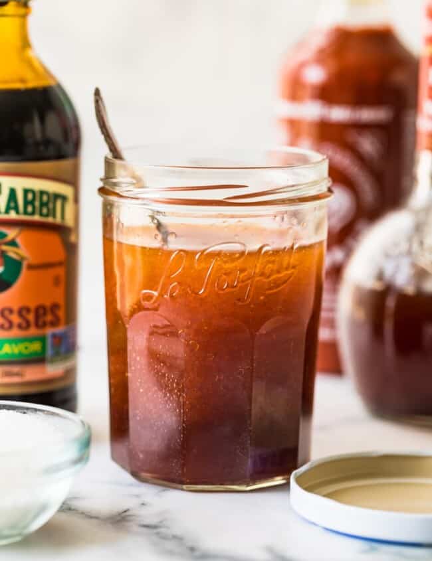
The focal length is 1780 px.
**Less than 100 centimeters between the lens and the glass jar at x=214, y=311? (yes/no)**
Yes

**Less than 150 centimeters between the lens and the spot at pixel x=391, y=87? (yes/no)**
Yes

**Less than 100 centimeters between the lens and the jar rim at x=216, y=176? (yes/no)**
Yes

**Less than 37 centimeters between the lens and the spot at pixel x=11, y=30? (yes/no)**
No

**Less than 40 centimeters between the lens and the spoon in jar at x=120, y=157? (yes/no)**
No

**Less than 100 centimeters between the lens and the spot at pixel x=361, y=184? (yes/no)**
Yes

